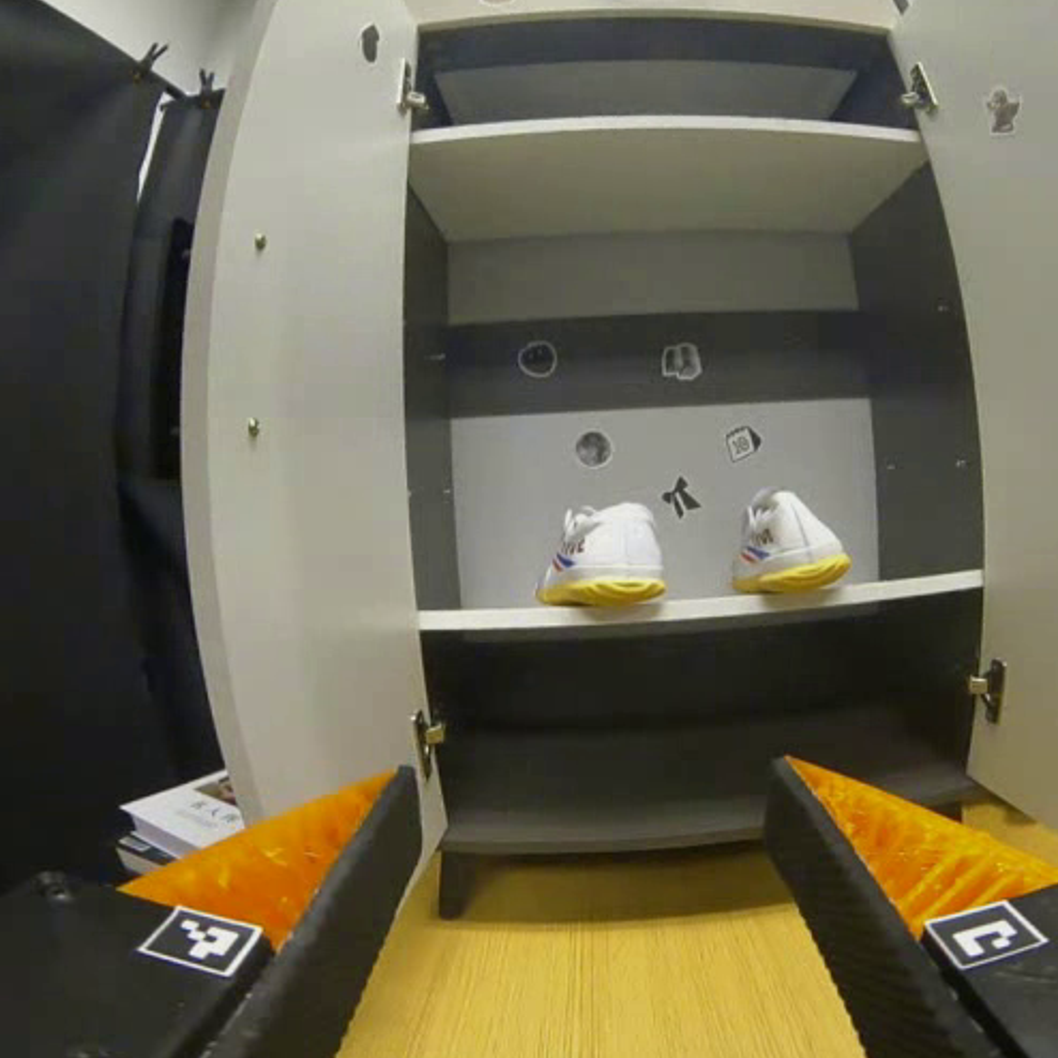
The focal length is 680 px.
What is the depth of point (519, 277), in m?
0.745
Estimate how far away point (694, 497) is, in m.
0.767
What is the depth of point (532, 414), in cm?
75.8
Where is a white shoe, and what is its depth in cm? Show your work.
Location: (607, 557)
Endpoints: (553, 554), (660, 554)
Span in the image = 660 − 553 = 107 px
Physical span ≈ 7.9 cm
Distance from the camera = focal length × physical span ÷ span in the image = 680 × 7.9 ÷ 107 = 50.2 cm
